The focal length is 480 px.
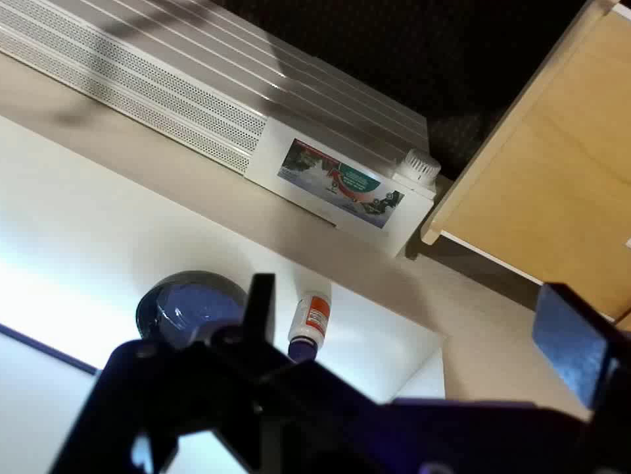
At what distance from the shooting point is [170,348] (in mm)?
109

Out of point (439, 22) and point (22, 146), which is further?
point (439, 22)

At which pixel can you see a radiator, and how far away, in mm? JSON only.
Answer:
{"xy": [196, 111], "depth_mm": 774}

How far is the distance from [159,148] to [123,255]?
0.576ft

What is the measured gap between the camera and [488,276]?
0.960m

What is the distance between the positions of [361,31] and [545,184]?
0.771 meters

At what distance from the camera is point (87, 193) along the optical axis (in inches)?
26.88

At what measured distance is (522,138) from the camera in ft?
2.100

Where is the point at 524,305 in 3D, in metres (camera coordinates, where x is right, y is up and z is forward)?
(0.410, -0.135, 0.943)

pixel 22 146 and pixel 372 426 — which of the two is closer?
pixel 372 426

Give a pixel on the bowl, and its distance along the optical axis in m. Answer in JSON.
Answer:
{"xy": [188, 306], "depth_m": 0.707}

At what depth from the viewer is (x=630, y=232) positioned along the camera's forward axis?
688mm

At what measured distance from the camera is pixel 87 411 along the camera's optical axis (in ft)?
0.289

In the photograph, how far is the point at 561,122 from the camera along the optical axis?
0.619m

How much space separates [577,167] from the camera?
65.2cm

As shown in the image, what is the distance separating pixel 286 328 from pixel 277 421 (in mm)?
682

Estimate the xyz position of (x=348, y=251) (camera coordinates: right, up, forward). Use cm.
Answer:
(5.3, -2.4, 78.2)

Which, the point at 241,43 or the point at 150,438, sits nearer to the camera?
the point at 150,438

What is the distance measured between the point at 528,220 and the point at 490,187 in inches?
3.15
